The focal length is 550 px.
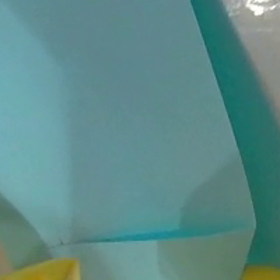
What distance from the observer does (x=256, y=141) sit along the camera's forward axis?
8.8 cm

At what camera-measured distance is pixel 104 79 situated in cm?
10.4

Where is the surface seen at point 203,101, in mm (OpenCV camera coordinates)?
(10, -6, 90)

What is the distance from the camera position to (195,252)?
0.340 feet

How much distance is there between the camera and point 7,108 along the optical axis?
130 mm

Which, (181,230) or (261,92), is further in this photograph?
(181,230)

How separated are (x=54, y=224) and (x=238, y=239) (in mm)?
54

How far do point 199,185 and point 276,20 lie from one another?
34mm

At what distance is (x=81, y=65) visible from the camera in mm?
107

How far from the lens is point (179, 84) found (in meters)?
0.092

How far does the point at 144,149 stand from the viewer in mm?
104

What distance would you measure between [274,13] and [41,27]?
0.170ft

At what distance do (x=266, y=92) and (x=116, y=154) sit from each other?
3.7 cm

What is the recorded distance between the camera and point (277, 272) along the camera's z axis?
8.7cm

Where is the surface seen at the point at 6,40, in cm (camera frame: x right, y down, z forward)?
(-2.9, -2.2, 12.0)

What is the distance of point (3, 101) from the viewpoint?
0.130 meters

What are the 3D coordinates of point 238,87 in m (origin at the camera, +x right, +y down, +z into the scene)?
(0.016, -0.008, 0.086)

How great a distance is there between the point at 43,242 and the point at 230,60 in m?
0.077
